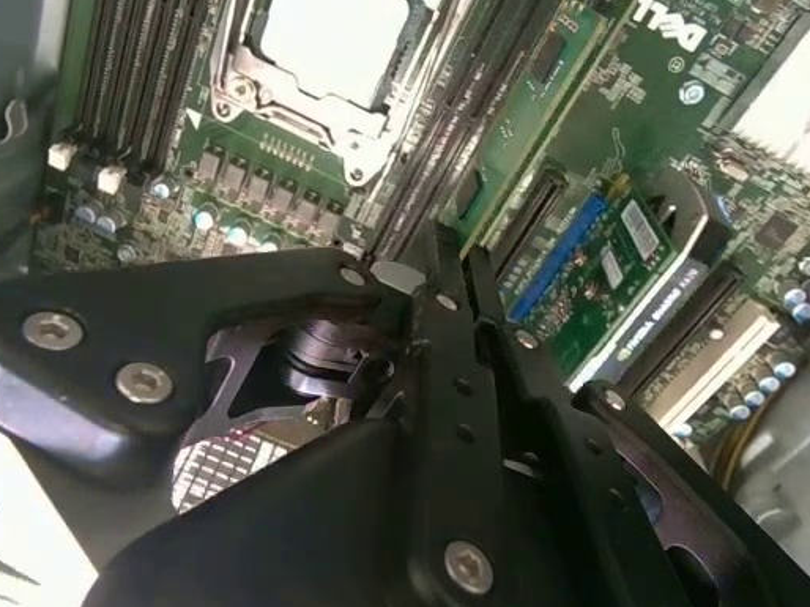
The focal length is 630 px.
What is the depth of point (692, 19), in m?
0.205
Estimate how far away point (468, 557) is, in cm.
6.6
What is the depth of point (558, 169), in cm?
23.6
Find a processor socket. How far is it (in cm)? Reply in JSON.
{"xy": [349, 7], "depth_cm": 20.7}
